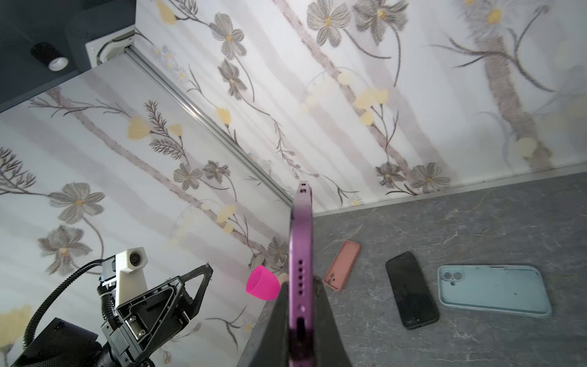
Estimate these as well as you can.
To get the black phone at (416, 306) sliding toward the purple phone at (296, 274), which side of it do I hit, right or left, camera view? right
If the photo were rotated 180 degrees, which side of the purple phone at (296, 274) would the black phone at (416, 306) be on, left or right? left
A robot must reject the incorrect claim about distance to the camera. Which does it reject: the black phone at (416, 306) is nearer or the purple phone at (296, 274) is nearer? the black phone is nearer
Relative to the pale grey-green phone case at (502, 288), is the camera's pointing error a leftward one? yes
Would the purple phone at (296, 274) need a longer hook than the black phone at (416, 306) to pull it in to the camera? no
